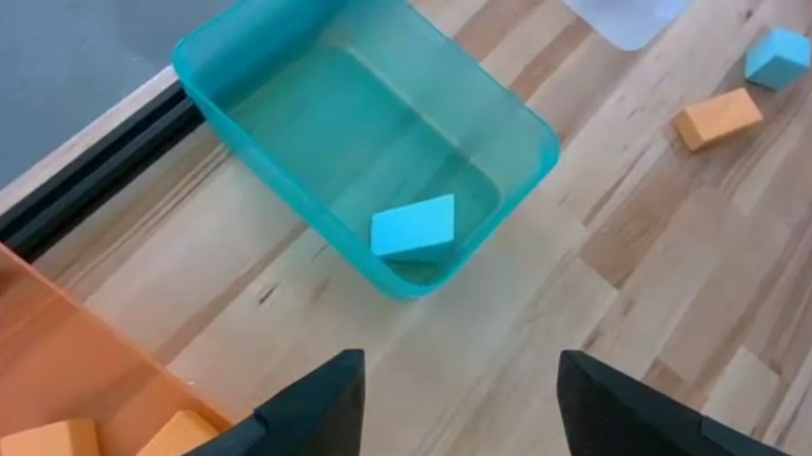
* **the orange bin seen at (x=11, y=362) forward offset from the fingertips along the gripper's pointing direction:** 13.9 centimeters
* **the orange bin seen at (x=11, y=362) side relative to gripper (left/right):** Left
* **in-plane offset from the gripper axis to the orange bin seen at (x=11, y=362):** Left 22.7 centimeters / down 7.2 centimeters
